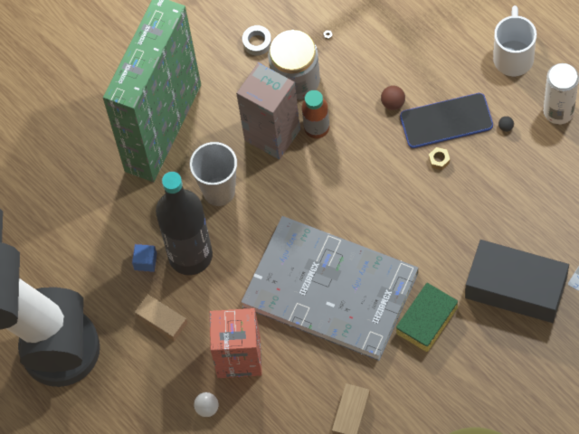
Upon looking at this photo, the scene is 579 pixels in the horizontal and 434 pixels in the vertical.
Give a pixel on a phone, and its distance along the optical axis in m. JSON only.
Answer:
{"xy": [446, 120], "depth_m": 3.830}

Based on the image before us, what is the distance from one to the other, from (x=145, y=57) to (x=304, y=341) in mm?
540

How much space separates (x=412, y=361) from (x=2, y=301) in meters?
0.707

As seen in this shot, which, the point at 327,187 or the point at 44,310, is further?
the point at 327,187

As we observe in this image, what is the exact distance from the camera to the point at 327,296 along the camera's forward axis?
3694mm

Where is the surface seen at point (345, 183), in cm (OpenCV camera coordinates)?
(9.5, -5.7, 380.2)

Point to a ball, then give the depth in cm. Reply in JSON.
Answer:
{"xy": [393, 98], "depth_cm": 381.8}

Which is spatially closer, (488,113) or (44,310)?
(44,310)

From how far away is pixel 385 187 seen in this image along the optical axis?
12.450 feet

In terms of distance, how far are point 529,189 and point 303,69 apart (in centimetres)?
43.6

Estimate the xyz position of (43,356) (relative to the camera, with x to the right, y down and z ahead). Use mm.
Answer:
(-396, 225, 3579)

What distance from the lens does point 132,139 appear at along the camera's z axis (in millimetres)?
3686

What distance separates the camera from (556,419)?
3.611m

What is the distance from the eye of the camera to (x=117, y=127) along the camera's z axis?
3667mm

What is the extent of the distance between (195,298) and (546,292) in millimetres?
587

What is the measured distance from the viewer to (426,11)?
154.67 inches

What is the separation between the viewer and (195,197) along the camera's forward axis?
3588 millimetres

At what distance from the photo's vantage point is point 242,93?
3.679 m
